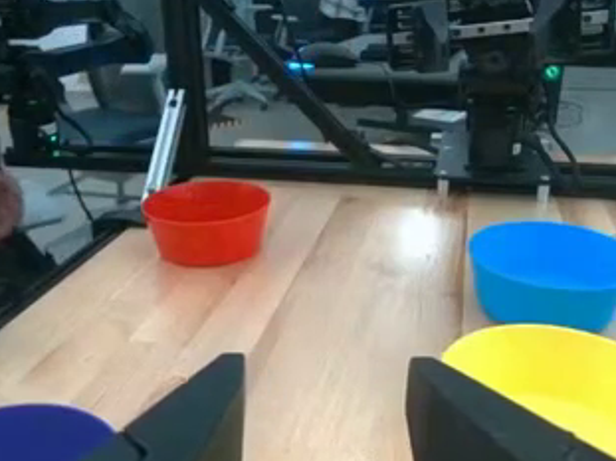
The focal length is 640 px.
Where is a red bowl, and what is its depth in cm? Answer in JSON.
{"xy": [193, 244], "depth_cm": 55.6}
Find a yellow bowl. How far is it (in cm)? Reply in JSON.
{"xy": [575, 376], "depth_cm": 36.6}
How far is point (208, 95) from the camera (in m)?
0.787
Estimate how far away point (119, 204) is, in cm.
70.7
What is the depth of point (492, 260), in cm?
49.6
